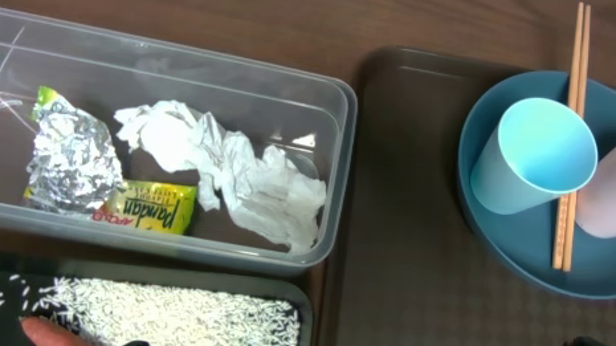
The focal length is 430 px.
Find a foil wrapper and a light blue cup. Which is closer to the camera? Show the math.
Foil wrapper: pixel (76, 165), depth ≈ 32.7 cm
Light blue cup: pixel (537, 162), depth ≈ 36.0 cm
Depths: 32.7 < 36.0
Closer to the camera: foil wrapper
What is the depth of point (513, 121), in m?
0.33
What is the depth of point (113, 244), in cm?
31.7
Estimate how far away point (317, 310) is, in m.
0.33
